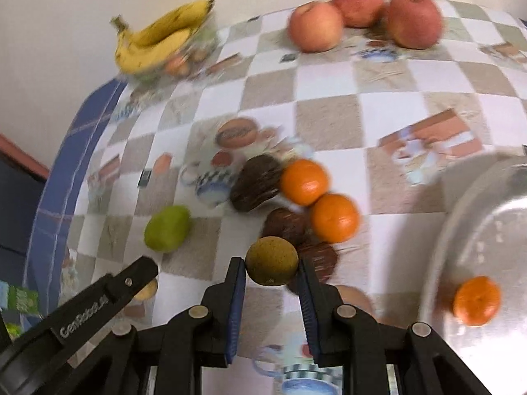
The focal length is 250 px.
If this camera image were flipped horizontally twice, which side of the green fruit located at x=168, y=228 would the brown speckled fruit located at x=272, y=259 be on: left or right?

right

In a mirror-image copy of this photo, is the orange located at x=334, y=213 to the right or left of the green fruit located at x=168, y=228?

left

